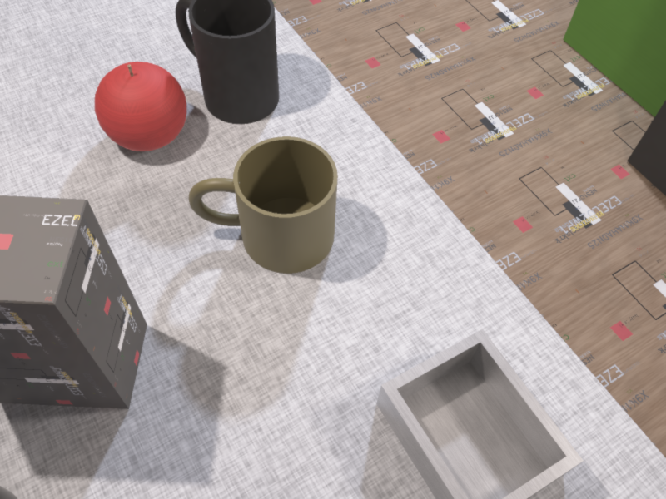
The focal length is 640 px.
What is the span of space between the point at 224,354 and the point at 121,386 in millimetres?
75

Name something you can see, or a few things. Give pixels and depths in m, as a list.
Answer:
- mug (279,190): 0.524 m
- tray (474,425): 0.436 m

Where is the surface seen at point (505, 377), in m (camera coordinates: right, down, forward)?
(0.114, 0.084, 0.421)

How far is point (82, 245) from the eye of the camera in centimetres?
33.9

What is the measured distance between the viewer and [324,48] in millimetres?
1547

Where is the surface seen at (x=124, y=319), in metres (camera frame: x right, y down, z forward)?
(-0.136, 0.046, 0.417)

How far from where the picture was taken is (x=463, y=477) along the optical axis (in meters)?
0.417

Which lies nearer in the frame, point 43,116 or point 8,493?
point 8,493

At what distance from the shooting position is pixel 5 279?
1.033 ft

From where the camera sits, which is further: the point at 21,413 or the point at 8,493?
the point at 21,413

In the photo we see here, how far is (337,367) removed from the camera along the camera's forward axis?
0.459m

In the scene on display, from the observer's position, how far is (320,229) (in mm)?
468

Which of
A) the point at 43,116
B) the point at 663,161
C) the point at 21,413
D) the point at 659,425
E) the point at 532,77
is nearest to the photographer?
the point at 21,413

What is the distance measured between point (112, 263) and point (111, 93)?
18.4cm

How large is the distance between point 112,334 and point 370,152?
0.280 metres

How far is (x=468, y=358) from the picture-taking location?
450 mm

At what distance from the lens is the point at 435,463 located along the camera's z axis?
38.8 centimetres

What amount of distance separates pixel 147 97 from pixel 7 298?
0.814ft
